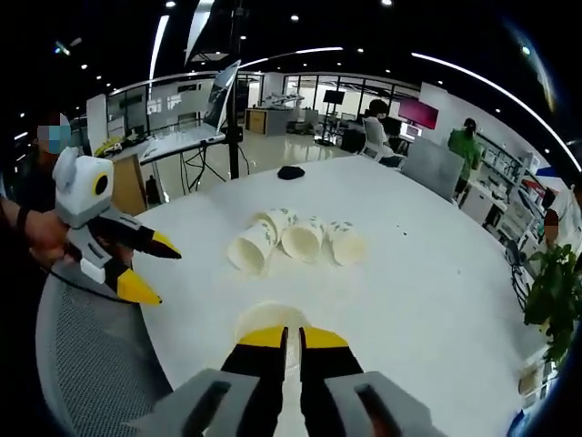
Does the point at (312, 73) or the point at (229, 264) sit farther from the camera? The point at (312, 73).
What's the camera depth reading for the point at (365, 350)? Approximately 22.9 cm.
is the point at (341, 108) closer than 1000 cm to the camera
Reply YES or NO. YES.
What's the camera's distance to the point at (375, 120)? Approximately 162.2 cm.
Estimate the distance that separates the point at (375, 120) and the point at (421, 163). Approximately 78.3 cm.
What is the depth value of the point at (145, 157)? Approximately 38.8 cm.
